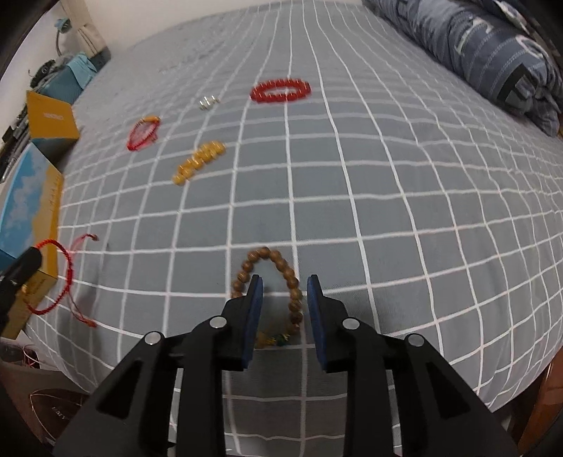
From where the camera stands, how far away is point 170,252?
161 mm

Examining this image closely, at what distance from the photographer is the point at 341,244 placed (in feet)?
0.513

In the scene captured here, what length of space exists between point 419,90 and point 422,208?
0.824 ft

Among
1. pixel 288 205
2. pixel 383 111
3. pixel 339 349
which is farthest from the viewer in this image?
pixel 383 111

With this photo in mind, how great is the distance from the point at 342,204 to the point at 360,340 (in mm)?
122

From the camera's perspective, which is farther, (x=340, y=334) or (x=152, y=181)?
(x=152, y=181)

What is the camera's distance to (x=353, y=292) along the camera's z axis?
13.9 centimetres

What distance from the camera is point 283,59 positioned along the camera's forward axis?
13.20 inches

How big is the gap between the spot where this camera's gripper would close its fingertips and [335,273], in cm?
3.8

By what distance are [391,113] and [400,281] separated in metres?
0.204

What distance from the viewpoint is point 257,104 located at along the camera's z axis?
0.243 m

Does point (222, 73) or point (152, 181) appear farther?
point (222, 73)

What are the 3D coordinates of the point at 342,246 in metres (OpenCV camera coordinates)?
(0.040, 0.013, 0.155)

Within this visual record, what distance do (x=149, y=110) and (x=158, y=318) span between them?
353 millimetres

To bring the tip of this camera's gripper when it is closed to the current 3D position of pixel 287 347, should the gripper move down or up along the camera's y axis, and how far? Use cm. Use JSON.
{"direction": "down", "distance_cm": 3.9}

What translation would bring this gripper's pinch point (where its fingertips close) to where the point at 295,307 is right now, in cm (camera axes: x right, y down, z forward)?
(0.4, 1.4, 0.6)

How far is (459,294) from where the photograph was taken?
0.129m

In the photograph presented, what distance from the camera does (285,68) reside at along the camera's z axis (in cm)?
30.7

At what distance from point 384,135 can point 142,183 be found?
0.271m

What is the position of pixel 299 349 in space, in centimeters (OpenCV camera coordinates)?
(0.8, 7.7, 12.2)

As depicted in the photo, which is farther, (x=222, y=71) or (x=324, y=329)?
(x=222, y=71)

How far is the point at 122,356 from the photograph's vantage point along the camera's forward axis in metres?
0.117

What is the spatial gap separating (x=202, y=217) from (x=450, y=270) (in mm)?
213

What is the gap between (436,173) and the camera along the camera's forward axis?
17.8 centimetres

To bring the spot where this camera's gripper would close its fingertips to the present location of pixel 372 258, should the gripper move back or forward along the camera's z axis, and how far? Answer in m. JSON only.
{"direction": "forward", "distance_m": 0.020}

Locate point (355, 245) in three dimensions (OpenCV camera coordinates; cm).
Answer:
(5.1, 1.3, 15.5)

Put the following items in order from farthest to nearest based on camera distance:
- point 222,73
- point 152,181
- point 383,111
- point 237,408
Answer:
point 222,73 > point 383,111 > point 152,181 > point 237,408
